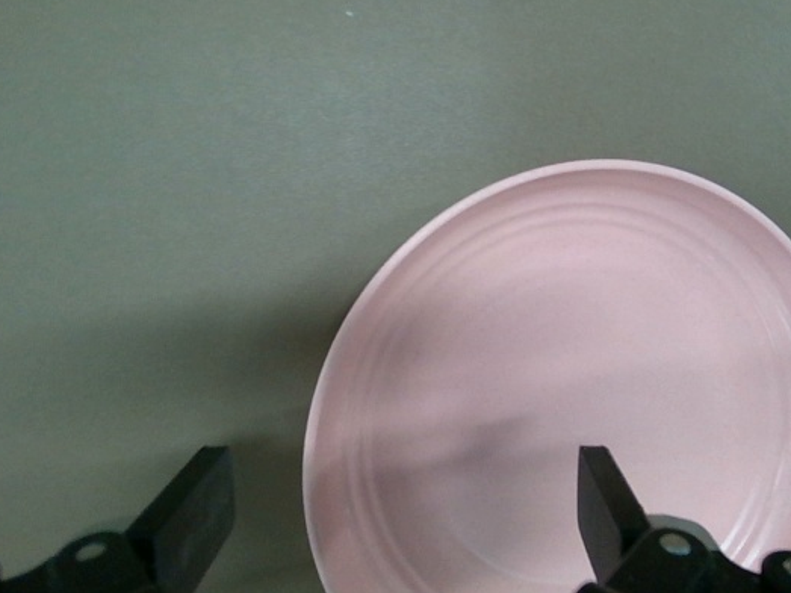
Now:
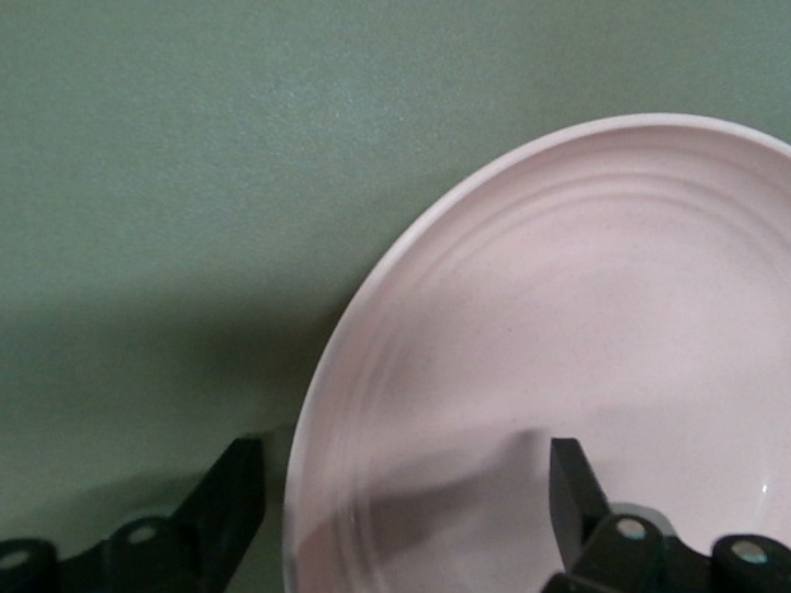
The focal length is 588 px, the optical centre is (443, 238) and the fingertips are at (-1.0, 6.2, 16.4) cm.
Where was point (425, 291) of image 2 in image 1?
[412, 300]
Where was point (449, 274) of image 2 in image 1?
[432, 286]
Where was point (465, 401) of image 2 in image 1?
[448, 386]
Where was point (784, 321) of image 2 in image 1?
[721, 322]
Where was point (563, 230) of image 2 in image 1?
[526, 249]
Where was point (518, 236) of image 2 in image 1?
[488, 255]
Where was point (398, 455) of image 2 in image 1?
[396, 428]
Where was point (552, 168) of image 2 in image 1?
[518, 200]
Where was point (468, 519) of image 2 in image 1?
[456, 484]
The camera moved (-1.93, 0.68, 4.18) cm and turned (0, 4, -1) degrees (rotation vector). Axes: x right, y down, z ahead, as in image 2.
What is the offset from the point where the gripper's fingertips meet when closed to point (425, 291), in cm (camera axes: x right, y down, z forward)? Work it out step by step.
Same point in image 1: (412, 300)
Lens distortion: small
With the camera's turn undone = (412, 300) rotated by (0, -4, 1) degrees = (370, 299)
Parallax in x = 370 − 425 = -55 px
Pixels from centre = 370 − 443 = -73 px
Depth = (focal length × move right − pixels from centre × move ahead) ÷ parallax = (588 × (-1.93) − (-73) × 4.18) ÷ (-55) = (-1134.84 − (-305.14)) ÷ (-55) = -829.7 ÷ (-55) = 15.1 cm
Right of the camera = (x − centre x) × depth ÷ focal length = (425 − 443) × 15.1 ÷ 588 = -0.5 cm
Down from the camera = (y − centre y) × depth ÷ focal length = (291 − 238) × 15.1 ÷ 588 = 1.4 cm
From the fingertips = (right, down, depth) − fingertips = (-0.5, 1.4, 15.1) − (-1.0, 6.2, 16.4) = (0.5, -4.8, -1.3) cm
Between the fingers? no
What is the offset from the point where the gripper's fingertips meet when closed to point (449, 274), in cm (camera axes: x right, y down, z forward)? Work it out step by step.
Same point in image 1: (432, 286)
Lens distortion: small
With the camera's turn undone = (432, 286) rotated by (0, -4, 1) degrees = (390, 286)
Parallax in x = 390 − 449 = -59 px
Pixels from centre = 390 − 443 = -53 px
Depth = (focal length × move right − pixels from centre × move ahead) ÷ parallax = (588 × (-1.93) − (-53) × 4.18) ÷ (-59) = (-1134.84 − (-221.54)) ÷ (-59) = -913.3 ÷ (-59) = 15.5 cm
Right of the camera = (x − centre x) × depth ÷ focal length = (449 − 443) × 15.5 ÷ 588 = 0.2 cm
Down from the camera = (y − centre y) × depth ÷ focal length = (274 − 238) × 15.5 ÷ 588 = 0.9 cm
From the fingertips = (right, down, depth) − fingertips = (0.2, 0.9, 15.5) − (-1.0, 6.2, 16.4) = (1.2, -5.3, -0.9) cm
Between the fingers? no
